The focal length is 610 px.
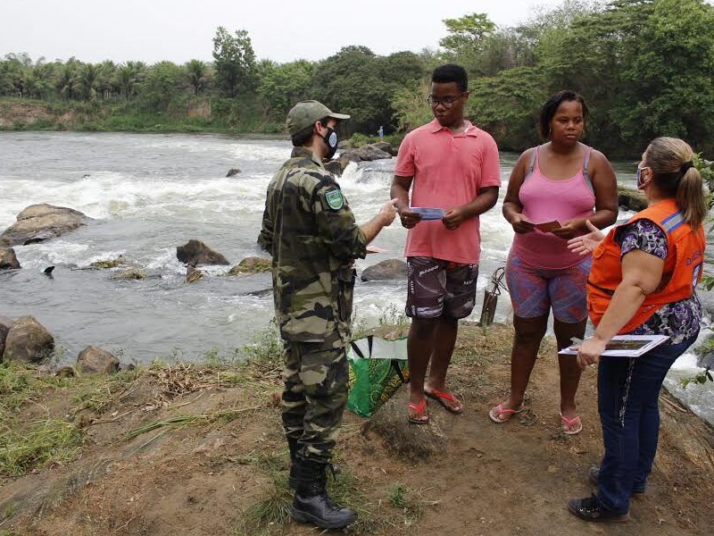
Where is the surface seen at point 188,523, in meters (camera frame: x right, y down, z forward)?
(-0.78, 1.18, 2.82)

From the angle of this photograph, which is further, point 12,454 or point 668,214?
point 12,454

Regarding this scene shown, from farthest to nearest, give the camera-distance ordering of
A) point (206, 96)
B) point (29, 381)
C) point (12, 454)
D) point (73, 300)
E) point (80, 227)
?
point (206, 96) > point (80, 227) > point (73, 300) > point (29, 381) > point (12, 454)

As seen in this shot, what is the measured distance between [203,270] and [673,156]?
9.78 metres

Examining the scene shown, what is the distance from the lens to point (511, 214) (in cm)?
320

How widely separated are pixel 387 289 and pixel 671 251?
756cm

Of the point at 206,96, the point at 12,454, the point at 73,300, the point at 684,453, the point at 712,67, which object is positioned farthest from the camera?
the point at 206,96

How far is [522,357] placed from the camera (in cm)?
341

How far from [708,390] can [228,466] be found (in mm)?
4618

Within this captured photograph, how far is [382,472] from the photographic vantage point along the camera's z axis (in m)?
3.13

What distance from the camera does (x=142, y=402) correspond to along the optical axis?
14.5 feet

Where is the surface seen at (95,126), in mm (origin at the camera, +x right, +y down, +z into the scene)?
(-22857, -12347, 52962)

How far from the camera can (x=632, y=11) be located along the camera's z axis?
2519 centimetres

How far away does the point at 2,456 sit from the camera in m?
3.90

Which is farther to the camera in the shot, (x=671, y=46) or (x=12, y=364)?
(x=671, y=46)

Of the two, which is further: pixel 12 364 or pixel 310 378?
pixel 12 364

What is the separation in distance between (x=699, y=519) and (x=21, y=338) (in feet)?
22.7

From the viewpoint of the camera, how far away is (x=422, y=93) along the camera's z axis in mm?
36641

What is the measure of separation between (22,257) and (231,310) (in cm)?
617

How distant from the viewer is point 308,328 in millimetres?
2610

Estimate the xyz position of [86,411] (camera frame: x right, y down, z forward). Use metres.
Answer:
(-2.00, 1.06, 4.48)

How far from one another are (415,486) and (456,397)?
0.97 m

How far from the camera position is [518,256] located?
3.27 metres
